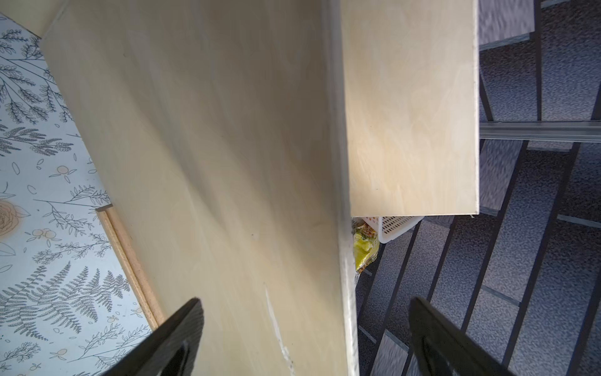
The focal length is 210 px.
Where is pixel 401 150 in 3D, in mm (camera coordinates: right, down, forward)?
(103, -35, 221)

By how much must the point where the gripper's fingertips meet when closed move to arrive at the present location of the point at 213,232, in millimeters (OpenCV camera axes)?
(-61, -21, 47)

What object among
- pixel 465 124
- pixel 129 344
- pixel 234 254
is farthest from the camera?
pixel 129 344

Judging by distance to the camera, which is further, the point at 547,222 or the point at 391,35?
the point at 547,222

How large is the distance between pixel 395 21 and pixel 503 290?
0.648m

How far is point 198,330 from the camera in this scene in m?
0.093

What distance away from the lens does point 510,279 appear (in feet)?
1.656

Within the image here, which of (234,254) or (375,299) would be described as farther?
(375,299)

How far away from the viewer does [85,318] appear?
0.980 ft

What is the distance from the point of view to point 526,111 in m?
0.511

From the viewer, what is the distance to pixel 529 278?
483 mm

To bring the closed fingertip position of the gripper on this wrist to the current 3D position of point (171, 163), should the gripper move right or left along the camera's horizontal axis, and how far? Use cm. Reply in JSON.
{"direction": "left", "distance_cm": 9.0}

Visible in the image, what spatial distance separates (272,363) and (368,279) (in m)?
0.695

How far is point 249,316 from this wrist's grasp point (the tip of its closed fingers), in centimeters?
7.4

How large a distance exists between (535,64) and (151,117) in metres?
0.622

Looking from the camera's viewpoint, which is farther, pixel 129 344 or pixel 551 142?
pixel 551 142

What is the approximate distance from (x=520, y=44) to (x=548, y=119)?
0.838 ft

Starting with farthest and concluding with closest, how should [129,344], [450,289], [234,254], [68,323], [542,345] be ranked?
1. [450,289]
2. [542,345]
3. [129,344]
4. [68,323]
5. [234,254]

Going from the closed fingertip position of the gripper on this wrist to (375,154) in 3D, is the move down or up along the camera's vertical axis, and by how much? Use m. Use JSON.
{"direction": "up", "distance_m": 0.084}

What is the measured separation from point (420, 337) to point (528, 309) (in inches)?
24.99

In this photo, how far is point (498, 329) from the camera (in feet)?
1.634

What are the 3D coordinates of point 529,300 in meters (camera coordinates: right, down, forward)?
(0.509, 0.238, 0.474)

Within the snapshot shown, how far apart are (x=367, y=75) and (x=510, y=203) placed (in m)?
0.610

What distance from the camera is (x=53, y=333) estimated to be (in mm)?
281

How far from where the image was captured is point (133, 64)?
0.419ft

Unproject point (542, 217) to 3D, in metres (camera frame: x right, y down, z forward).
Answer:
(0.561, 0.067, 0.494)

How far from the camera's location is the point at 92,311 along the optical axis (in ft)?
0.988
